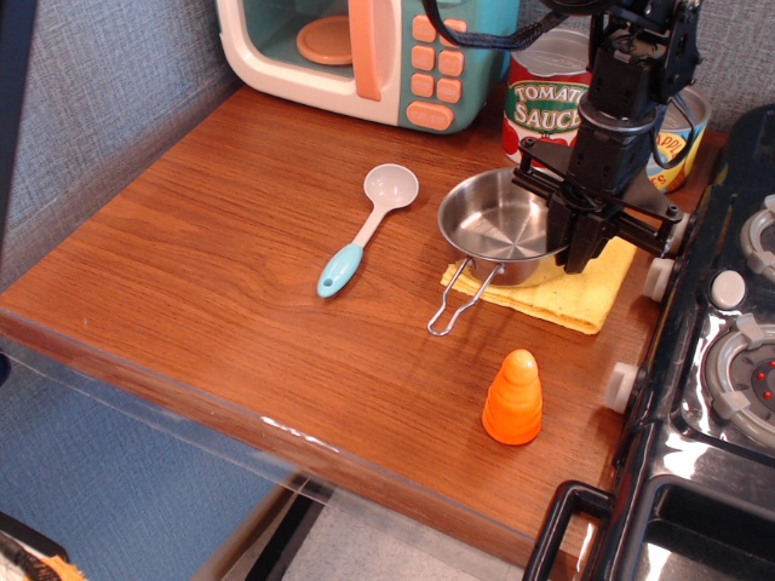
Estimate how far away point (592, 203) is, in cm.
43.1
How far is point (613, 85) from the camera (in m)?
0.372
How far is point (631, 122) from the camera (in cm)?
37.7
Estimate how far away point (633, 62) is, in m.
0.358
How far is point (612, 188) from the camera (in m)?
0.407
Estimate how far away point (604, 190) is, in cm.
40.9
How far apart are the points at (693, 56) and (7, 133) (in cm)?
33.1
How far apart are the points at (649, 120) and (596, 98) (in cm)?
2.9
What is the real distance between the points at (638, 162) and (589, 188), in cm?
3.4
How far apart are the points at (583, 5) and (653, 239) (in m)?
0.167
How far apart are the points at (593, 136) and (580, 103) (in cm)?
1.9
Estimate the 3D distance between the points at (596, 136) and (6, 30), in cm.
31.9
